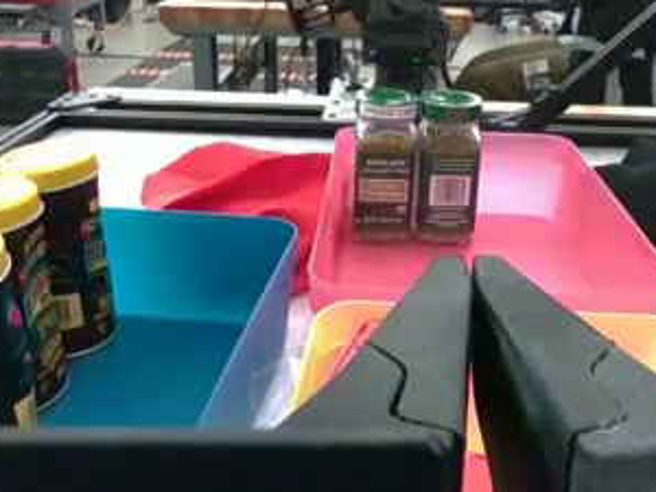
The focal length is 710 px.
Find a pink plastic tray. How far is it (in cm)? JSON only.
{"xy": [558, 226], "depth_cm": 55.8}
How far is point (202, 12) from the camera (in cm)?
182.4
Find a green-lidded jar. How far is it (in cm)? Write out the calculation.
Pixel: (451, 127)
Opposite edges: (446, 242), (452, 91)
Size in the image = sqrt((452 - 446)^2 + (242 - 91)^2) = 151 px
True size: about 11.2 cm
Distance from the camera = focal length * true size / size in the image = 710 * 11.2 / 151 = 52.7 cm
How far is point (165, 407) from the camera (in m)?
0.351
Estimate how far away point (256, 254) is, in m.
0.411
